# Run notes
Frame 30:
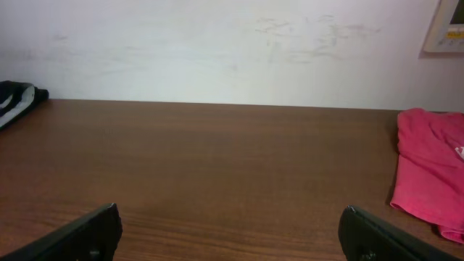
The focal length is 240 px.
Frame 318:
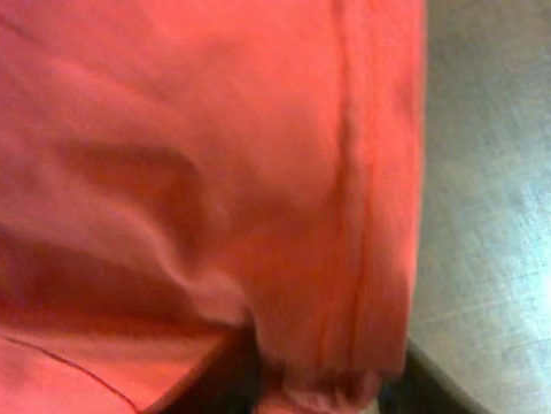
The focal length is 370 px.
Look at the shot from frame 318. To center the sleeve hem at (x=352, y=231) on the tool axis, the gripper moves 0.01m to the right and 0.03m up.
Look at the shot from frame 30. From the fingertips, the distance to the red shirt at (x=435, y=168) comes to 0.43m.
